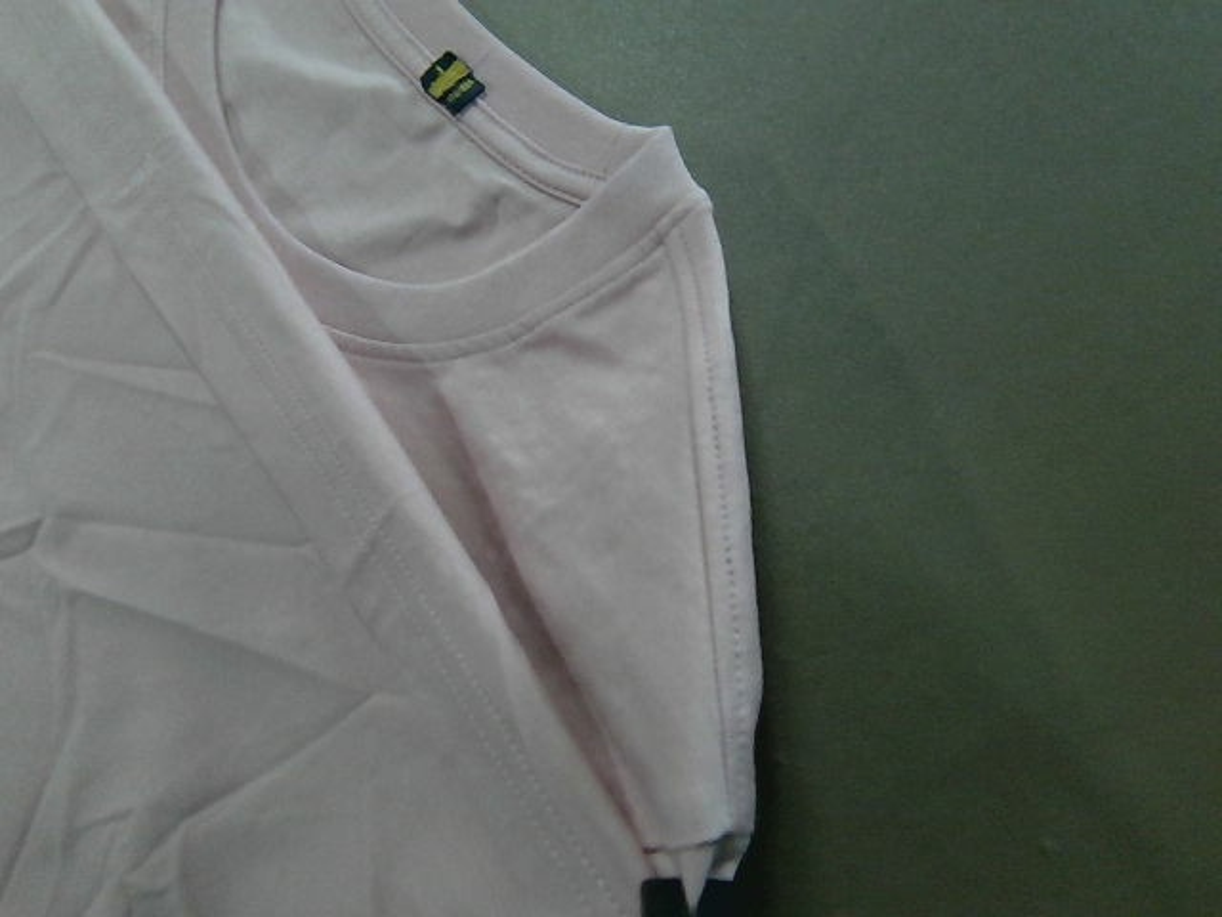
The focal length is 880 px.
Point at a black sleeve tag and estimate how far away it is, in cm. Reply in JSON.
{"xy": [447, 81], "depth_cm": 24.0}
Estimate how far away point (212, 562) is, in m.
0.228
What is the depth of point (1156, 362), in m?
0.199
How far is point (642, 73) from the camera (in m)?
0.230
